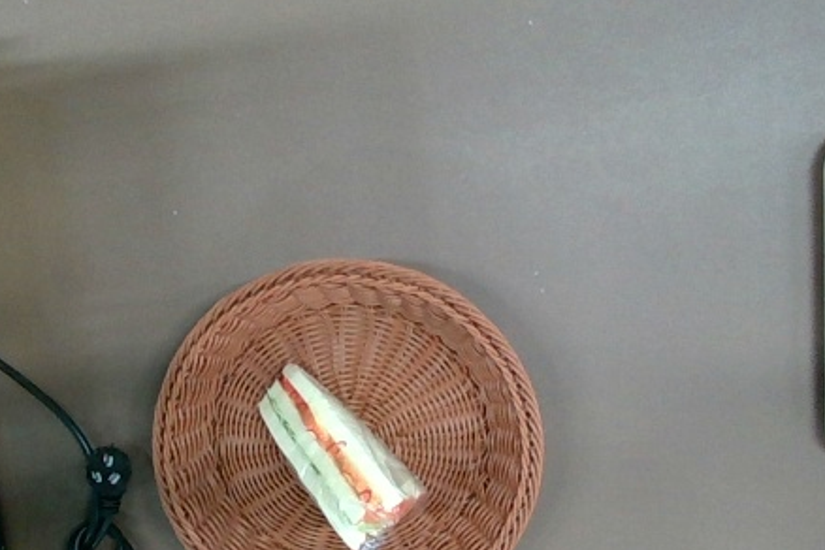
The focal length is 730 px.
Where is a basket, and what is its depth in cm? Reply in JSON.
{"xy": [385, 336], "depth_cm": 56.9}
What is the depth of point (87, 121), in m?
0.56
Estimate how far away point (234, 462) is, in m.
0.60
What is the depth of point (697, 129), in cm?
54.4
